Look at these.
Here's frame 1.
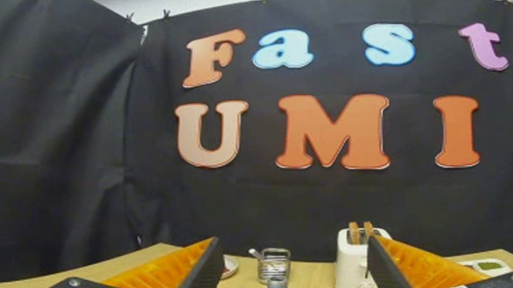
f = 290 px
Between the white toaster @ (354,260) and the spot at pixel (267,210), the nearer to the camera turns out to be the white toaster @ (354,260).
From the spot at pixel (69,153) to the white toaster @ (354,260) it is 1307 mm.
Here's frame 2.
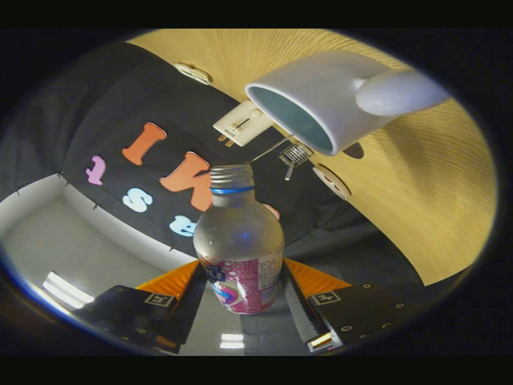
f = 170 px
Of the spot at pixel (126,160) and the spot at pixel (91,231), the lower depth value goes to the spot at pixel (126,160).
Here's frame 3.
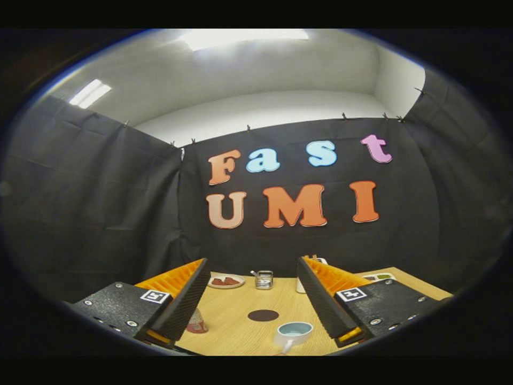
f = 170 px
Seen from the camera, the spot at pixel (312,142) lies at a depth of 1170 mm.
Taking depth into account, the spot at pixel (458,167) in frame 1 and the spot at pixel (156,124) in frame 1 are 1350 mm apart.
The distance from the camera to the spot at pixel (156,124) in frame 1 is 1405 mm.
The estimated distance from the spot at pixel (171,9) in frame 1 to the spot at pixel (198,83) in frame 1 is 804 mm.
